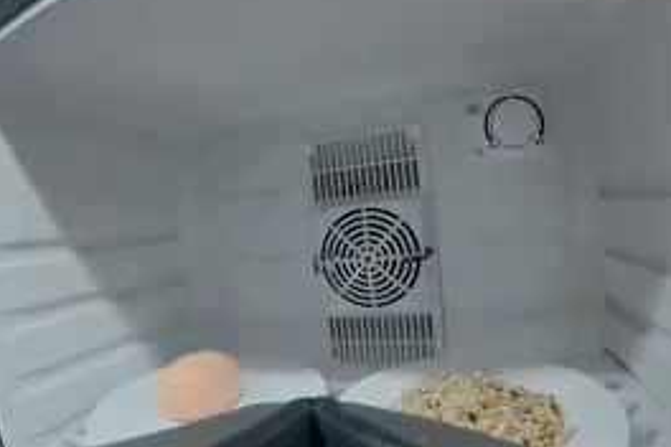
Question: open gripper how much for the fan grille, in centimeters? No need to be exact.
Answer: 8cm

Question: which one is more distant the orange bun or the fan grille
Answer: the fan grille

